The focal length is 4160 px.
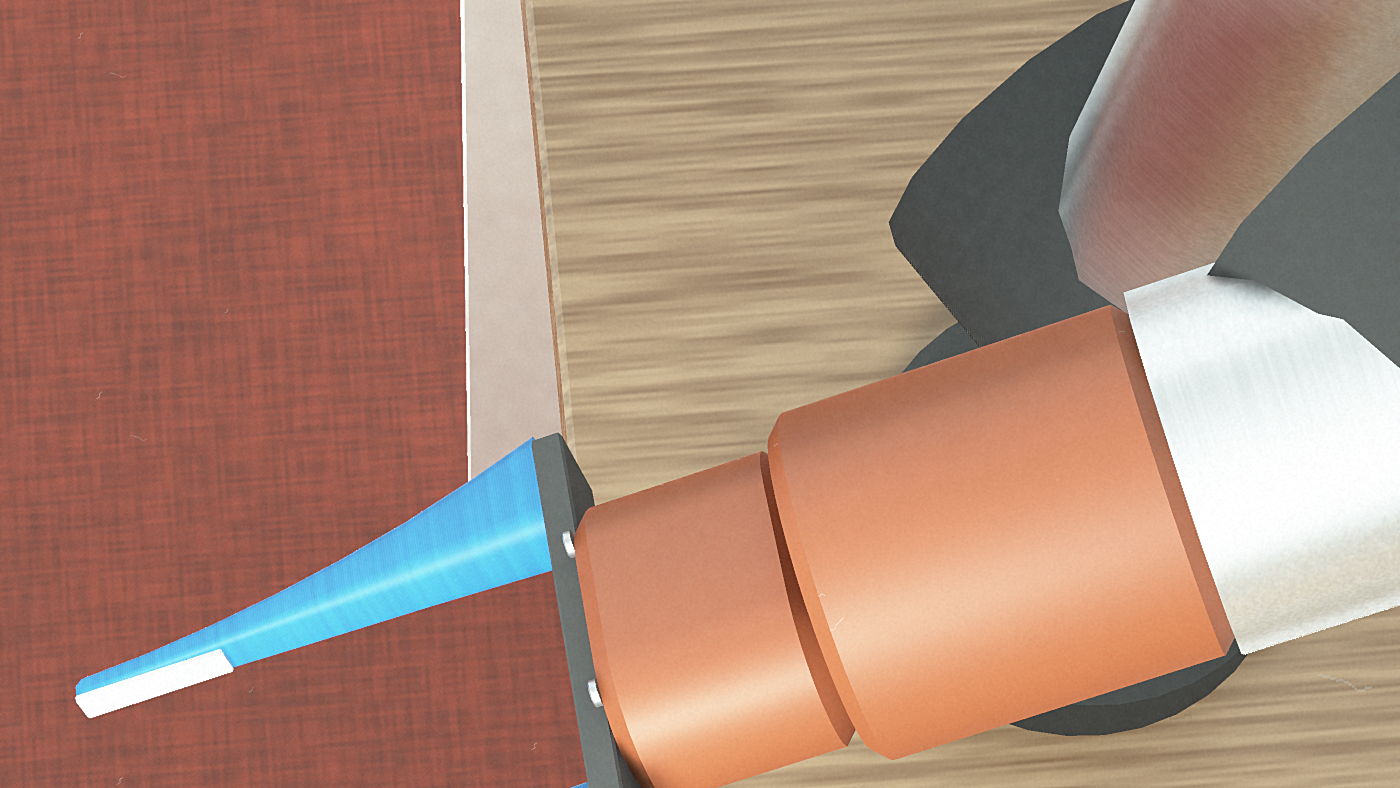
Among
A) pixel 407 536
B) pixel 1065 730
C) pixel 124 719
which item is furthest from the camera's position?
pixel 124 719

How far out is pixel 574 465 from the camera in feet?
2.537

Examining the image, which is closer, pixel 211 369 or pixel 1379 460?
pixel 1379 460

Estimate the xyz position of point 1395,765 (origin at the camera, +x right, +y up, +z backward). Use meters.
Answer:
(0.183, -0.098, -1.095)

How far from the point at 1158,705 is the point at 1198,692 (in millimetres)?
14

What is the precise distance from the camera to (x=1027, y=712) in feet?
2.383

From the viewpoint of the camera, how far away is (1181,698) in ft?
3.539

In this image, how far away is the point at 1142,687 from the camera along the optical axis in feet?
3.493

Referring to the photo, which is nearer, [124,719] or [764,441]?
[764,441]

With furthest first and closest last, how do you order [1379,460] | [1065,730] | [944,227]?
[1065,730], [944,227], [1379,460]

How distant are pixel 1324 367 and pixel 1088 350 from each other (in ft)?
0.137

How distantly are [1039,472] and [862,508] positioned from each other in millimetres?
31

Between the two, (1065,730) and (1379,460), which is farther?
(1065,730)

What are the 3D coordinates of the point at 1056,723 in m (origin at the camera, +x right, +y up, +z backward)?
(0.093, -0.086, -1.081)

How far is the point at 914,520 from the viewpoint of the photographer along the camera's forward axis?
0.707 m

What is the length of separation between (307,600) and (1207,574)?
171mm

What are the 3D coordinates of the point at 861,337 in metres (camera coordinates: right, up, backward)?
(0.044, 0.015, -1.133)

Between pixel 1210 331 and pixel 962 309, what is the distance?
23.9 centimetres

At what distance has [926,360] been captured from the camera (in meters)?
1.094

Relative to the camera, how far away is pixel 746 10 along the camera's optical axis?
116.8 cm

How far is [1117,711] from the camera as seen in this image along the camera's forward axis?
1.071 meters

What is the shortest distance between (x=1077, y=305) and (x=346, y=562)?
0.699 ft

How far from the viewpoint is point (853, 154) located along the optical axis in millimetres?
1153
